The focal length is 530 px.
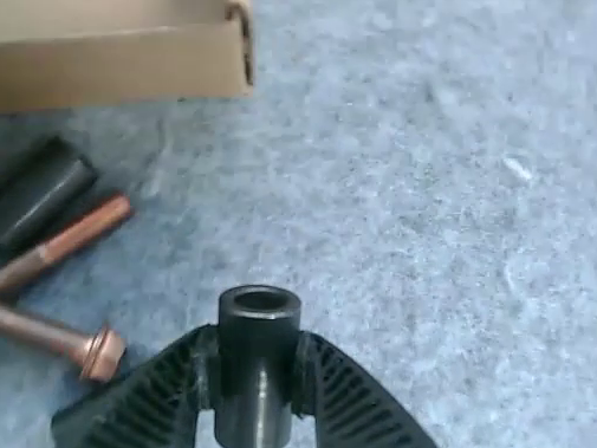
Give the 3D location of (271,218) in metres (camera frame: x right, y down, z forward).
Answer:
(-0.009, -0.002, 0.175)

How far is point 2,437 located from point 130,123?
107mm

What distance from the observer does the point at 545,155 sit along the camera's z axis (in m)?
0.183

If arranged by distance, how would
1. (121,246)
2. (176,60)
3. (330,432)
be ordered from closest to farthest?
(330,432), (176,60), (121,246)

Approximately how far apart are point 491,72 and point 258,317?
0.410ft

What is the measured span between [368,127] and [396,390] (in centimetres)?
8.7

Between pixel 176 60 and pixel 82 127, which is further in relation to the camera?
pixel 82 127

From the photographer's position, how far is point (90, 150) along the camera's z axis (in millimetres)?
173

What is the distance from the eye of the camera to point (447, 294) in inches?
6.92

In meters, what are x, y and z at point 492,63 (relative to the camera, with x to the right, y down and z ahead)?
(0.066, -0.054, 0.185)

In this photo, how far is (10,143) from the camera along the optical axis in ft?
0.565

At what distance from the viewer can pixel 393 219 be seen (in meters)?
0.177

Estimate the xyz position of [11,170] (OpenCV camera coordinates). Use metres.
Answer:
(-0.093, -0.017, 0.171)

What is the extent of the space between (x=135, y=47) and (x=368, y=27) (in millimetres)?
81

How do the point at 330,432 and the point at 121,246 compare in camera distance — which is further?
the point at 121,246

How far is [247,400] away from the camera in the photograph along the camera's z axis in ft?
0.383

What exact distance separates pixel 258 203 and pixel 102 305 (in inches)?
2.35

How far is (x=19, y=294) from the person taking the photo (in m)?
0.167

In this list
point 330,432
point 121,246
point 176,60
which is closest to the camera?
point 330,432

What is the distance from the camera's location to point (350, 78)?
181mm

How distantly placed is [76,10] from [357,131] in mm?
100

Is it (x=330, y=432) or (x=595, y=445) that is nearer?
(x=330, y=432)

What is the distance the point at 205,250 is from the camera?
0.565 feet
